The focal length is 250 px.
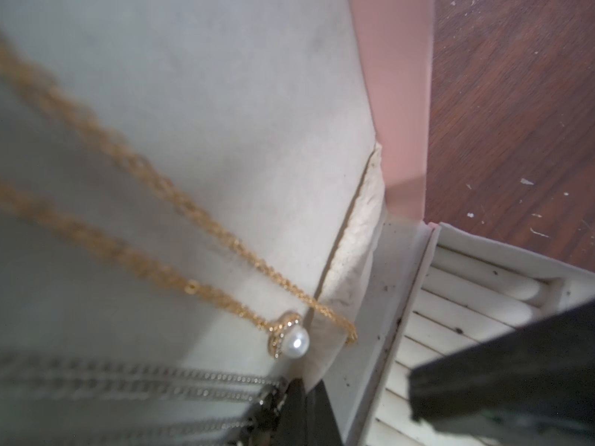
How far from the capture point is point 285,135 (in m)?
0.067

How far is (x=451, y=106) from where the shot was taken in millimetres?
256

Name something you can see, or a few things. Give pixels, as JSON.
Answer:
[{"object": "jewelry chain", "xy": [191, 287]}]

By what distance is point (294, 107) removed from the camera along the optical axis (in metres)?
0.067

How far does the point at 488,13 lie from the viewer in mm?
300

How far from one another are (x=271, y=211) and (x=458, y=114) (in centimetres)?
26.4

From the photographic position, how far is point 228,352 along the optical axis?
0.077m

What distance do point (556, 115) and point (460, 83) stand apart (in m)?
0.088

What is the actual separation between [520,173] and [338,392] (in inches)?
9.15

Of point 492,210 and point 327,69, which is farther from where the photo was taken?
point 492,210

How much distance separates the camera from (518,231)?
197 millimetres

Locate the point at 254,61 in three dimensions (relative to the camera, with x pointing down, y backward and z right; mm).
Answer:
(-32, -55, -9)

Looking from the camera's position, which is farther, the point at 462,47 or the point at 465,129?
the point at 462,47

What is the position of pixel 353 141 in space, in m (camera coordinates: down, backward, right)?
(-0.030, -0.100, 0.022)

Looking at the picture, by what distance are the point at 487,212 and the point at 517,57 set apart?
18.2cm

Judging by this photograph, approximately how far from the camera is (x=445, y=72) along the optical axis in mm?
275

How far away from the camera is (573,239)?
0.618ft

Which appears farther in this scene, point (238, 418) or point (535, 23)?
point (535, 23)
